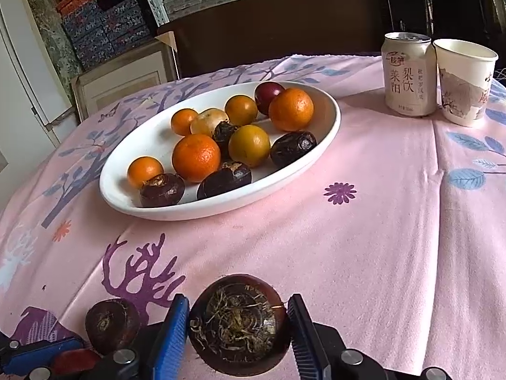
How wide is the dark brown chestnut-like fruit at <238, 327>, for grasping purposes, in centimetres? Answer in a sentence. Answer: I'd put it at 3.9 cm.
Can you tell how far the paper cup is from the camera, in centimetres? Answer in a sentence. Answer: That's 18.0 cm.
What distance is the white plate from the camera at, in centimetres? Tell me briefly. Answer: Depth: 35.9 cm.
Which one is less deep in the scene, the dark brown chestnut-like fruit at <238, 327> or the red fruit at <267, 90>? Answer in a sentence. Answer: The dark brown chestnut-like fruit is closer to the camera.
